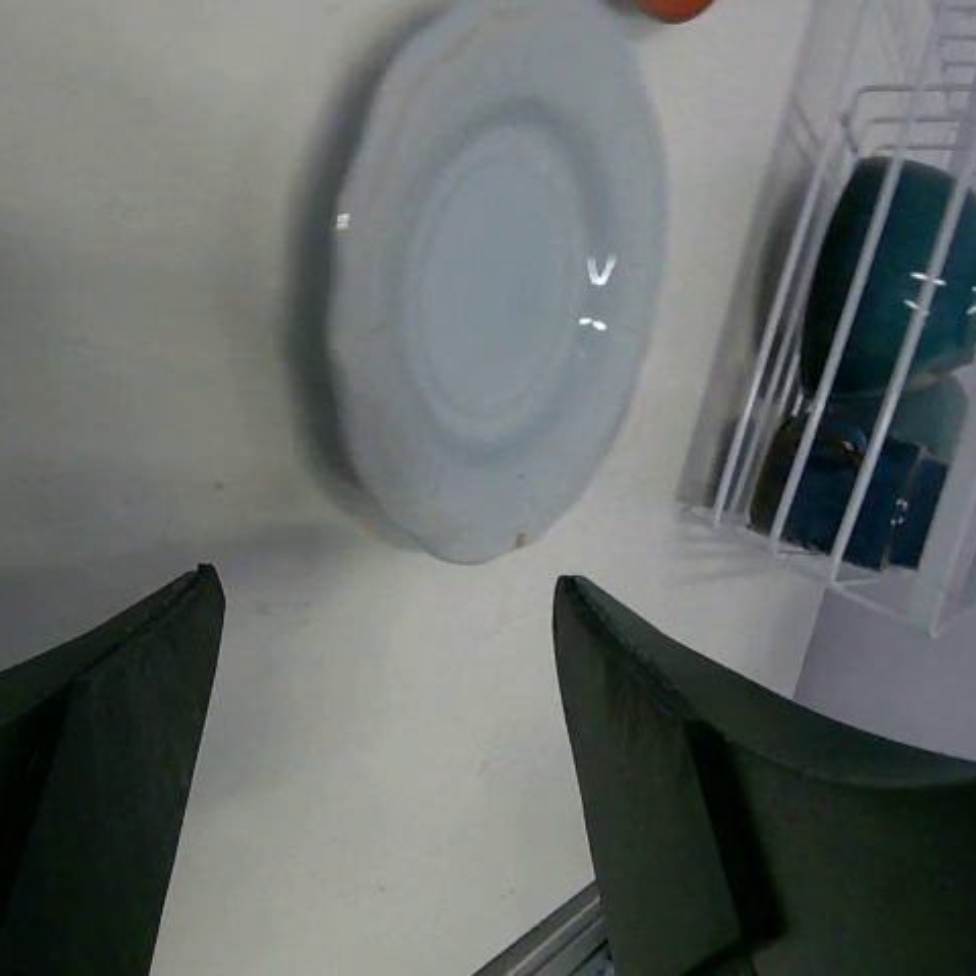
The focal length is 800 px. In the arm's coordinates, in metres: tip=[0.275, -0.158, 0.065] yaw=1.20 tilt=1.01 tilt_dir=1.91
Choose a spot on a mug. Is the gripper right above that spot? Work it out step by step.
Mug: pixel (958, 316)
Spot straight below the gripper: (225, 530)
Error right in the picture: about 0.332 m
Error up in the picture: about 0.035 m
Picture right, in the arm's axes = (cos(yaw), sin(yaw)) = (cos(1.20), sin(1.20)) = (0.362, 0.932)
Picture up, in the arm's axes = (-sin(yaw), cos(yaw)) = (-0.932, 0.362)
Move = error right * picture right + error up * picture up = 0.332 * (0.362, 0.932) + 0.035 * (-0.932, 0.362) = (0.088, 0.322) m
New position = tip + move = (0.275, -0.158) + (0.088, 0.322) = (0.363, 0.164) m
Distance to move = sqrt(0.088^2 + 0.322^2) = 0.334 m
Lined up (within 0.02 m)? 0.334 >= 0.02, so no
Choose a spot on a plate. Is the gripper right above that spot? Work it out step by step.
Plate: pixel (497, 255)
Spot straight below the gripper: (225, 530)
Error right in the picture: about 0.096 m
Error up in the picture: about 0.059 m
Picture right, in the arm's axes = (cos(yaw), sin(yaw)) = (cos(1.20), sin(1.20)) = (0.362, 0.932)
Picture up, in the arm's axes = (-sin(yaw), cos(yaw)) = (-0.932, 0.362)
Move = error right * picture right + error up * picture up = 0.096 * (0.362, 0.932) + 0.059 * (-0.932, 0.362) = (-0.020, 0.111) m
New position = tip + move = (0.275, -0.158) + (-0.020, 0.111) = (0.255, -0.047) m
Distance to move = sqrt((-0.020)^2 + 0.111^2) = 0.113 m
Lined up (within 0.02 m)? 0.113 >= 0.02, so no
